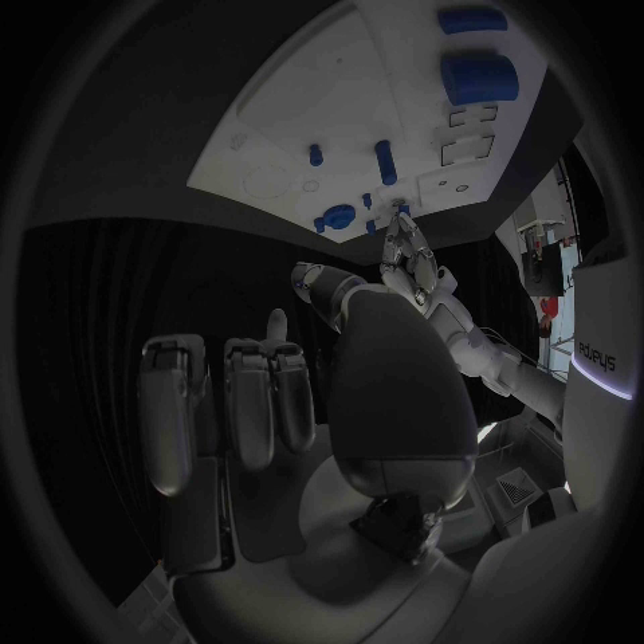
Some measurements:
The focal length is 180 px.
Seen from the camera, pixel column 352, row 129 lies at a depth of 13.1 centimeters.
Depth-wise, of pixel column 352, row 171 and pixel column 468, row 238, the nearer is pixel column 352, row 171.
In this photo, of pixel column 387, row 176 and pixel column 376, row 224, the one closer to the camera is pixel column 387, row 176.
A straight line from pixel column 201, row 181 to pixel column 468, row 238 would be 79.6 centimeters long.
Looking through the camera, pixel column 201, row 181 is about 16.7 centimeters away.
